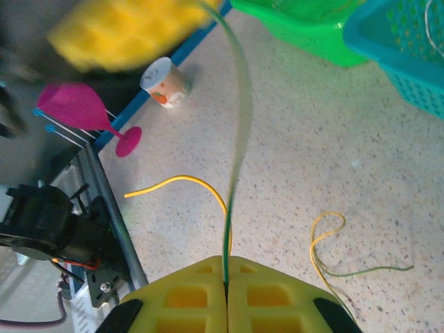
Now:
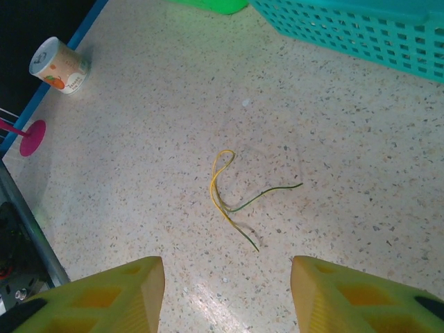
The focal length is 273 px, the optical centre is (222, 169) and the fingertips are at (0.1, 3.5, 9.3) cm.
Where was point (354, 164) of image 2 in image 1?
out of view
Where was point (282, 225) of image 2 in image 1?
[385, 303]
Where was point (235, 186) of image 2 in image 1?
[334, 247]
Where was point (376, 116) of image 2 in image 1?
out of view
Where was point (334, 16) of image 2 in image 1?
out of view
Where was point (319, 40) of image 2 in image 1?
out of view
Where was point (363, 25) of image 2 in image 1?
out of view
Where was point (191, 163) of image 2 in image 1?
[288, 210]
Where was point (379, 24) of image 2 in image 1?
out of view
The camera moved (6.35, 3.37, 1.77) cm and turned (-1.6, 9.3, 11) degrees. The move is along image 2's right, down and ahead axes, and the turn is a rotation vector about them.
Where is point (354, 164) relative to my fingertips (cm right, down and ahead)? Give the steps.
In image 1: out of view, so can't triangulate
Depth ≈ 21.3 cm
Right of the camera = (x − centre x) × depth ÷ focal length = (354 − 222) × 21.3 ÷ 273 = 10.3 cm
Down from the camera = (y − centre y) × depth ÷ focal length = (164 − 169) × 21.3 ÷ 273 = -0.4 cm
Offset = (right, down, depth) − fingertips = (10.3, -0.4, 21.3) − (0.1, 3.5, 9.3) = (10.2, -3.9, 12.0) cm
Would closing now pinch that exact spot? no
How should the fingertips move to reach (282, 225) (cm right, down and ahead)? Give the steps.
In image 1: (385, 303)
Lens distortion: small
Without the rotation = (385, 303) rotated by (1.6, -9.3, -11) degrees = (348, 257)
Shift in x = 348 − 282 = 66 px
Pixels from centre = 348 − 222 = 126 px
Depth = (focal length × move right − pixels from centre × move ahead) ÷ shift = (273 × 6.35 − 126 × 1.77) ÷ 66 = (1733.55 − 223.02) ÷ 66 = 1510.53 ÷ 66 = 22.9 cm
Right of the camera = (x − centre x) × depth ÷ focal length = (282 − 222) × 22.9 ÷ 273 = 5.0 cm
Down from the camera = (y − centre y) × depth ÷ focal length = (225 − 169) × 22.9 ÷ 273 = 4.7 cm
Offset = (right, down, depth) − fingertips = (5.0, 4.7, 22.9) − (0.1, 3.5, 9.3) = (4.9, 1.2, 13.6) cm
Would closing now pinch that exact spot? no
